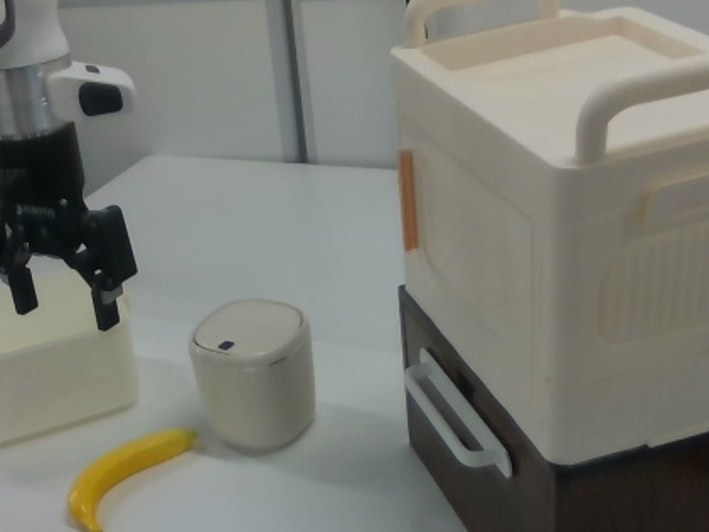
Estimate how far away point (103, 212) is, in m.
0.791
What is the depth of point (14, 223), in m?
0.822
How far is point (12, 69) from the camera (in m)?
0.731
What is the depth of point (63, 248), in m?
0.810
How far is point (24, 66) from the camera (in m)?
0.732
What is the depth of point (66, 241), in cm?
81.4
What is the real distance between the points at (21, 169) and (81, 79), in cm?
8.1
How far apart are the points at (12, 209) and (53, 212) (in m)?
0.044
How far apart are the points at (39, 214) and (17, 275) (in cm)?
7.9
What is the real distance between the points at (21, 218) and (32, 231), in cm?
1.4
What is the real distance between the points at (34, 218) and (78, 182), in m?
0.049
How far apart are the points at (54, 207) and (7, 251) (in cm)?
7.1
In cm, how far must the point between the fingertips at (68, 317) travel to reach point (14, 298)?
5.1
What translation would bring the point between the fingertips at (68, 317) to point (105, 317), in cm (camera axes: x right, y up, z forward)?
3.7, -0.2, -3.5
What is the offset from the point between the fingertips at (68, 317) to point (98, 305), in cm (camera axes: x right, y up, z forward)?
3.3, 0.7, -4.4
